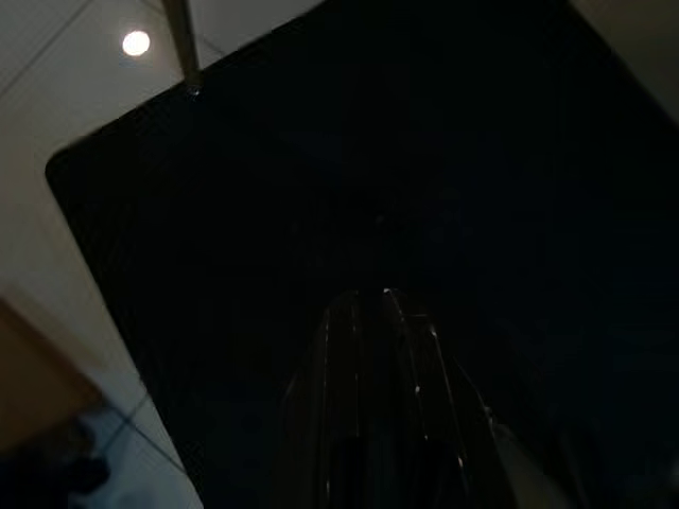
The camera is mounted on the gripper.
**How far from the camera would you say the point at (46, 226) is?**
Roughly 79.1 cm from the viewpoint.

**The point at (201, 492) to the point at (328, 418), how far?**
Straight line: 76.1 cm.

**Could you estimate how far the point at (325, 364) is from the camera?**
It's about 7.7 cm away.

**Tell me: the point at (138, 54) or the point at (201, 492), which is nearer the camera?**
The point at (201, 492), by the look of it.

**Is the point at (328, 418) at less than 3 cm from the camera? Return a boolean.**
False

**Depth reading at the point at (459, 445)?**
That's 6.5 cm.

**how far away is the point at (178, 475) from the camera in this shot**
The depth is 70.4 cm.

**Judging from the image, how far is the point at (178, 475) from the point at (138, 54)?**
Straight line: 80.1 cm.

